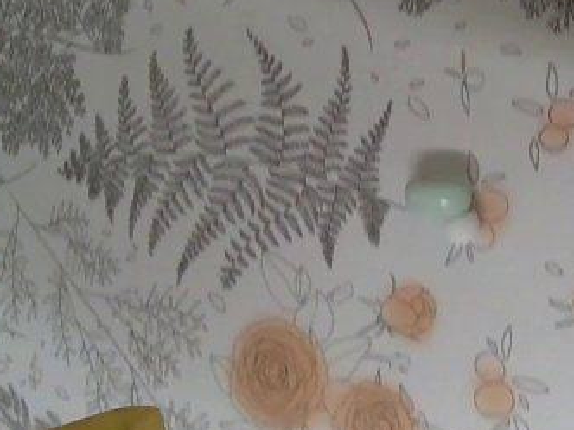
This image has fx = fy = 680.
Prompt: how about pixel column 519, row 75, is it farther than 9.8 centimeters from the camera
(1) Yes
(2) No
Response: 1

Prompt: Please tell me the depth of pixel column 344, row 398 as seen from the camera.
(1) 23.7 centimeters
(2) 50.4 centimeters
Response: 1

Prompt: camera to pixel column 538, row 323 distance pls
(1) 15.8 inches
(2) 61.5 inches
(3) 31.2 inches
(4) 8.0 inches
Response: 4

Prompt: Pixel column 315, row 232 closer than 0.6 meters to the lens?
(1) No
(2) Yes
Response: 2

